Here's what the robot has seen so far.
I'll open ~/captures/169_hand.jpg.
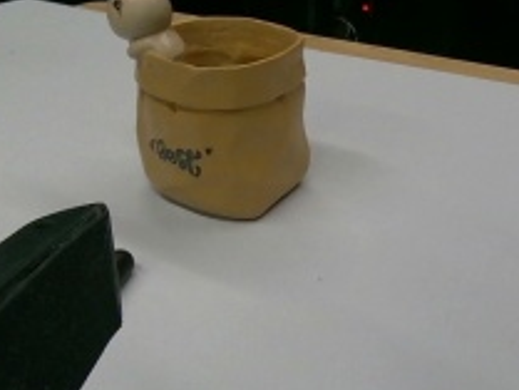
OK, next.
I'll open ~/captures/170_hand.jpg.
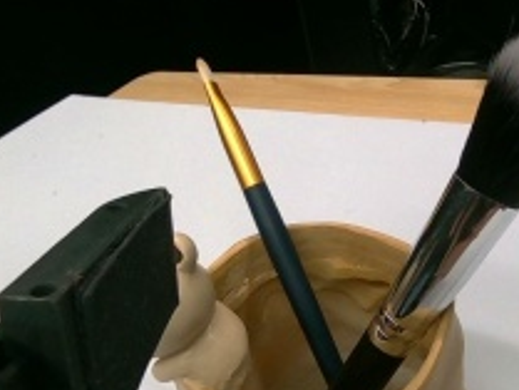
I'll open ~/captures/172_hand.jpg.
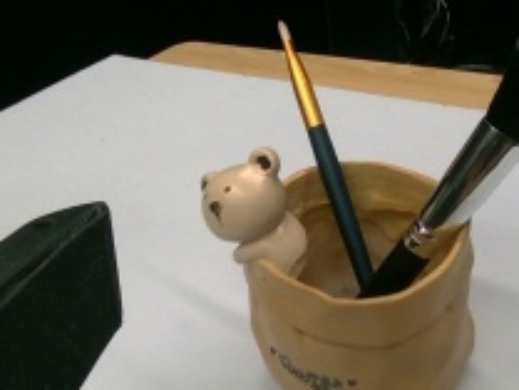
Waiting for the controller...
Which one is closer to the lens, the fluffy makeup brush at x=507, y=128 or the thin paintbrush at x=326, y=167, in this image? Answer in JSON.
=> {"estimate": "fluffy makeup brush"}
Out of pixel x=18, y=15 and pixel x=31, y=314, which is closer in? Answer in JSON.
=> {"estimate": "pixel x=31, y=314"}
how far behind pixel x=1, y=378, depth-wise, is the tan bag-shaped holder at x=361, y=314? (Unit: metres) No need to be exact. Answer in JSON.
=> {"estimate_m": 0.08}
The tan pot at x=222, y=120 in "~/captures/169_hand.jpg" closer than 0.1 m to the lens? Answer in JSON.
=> {"estimate": false}
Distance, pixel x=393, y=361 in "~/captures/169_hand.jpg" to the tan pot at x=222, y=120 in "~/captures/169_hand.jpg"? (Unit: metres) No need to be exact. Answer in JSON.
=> {"estimate_m": 0.12}
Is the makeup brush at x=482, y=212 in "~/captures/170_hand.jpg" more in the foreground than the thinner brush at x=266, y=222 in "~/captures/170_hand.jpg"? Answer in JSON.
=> {"estimate": true}
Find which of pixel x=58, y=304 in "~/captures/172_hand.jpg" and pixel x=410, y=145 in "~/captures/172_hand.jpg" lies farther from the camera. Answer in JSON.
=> {"estimate": "pixel x=410, y=145 in \"~/captures/172_hand.jpg\""}
